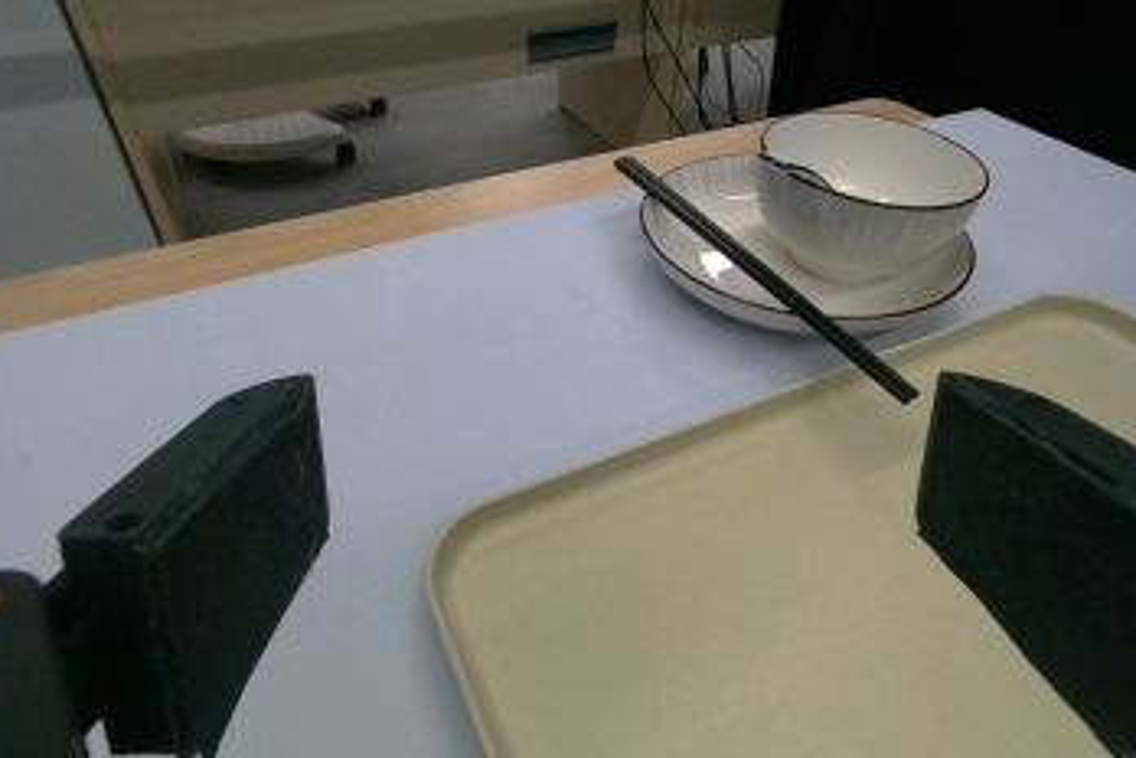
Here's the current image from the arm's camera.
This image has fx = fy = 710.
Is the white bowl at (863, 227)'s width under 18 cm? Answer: yes
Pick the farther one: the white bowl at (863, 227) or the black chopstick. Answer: the black chopstick
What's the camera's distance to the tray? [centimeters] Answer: approximately 24.9 cm
